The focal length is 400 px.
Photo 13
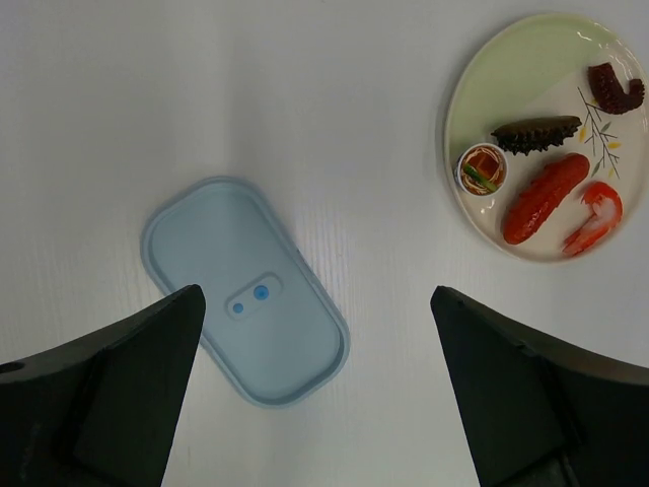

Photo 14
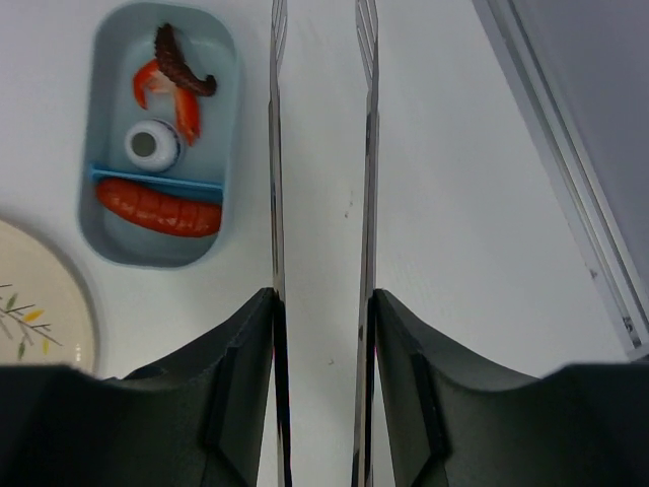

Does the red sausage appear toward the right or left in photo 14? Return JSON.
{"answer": "left"}
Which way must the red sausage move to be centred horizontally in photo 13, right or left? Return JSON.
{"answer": "left"}
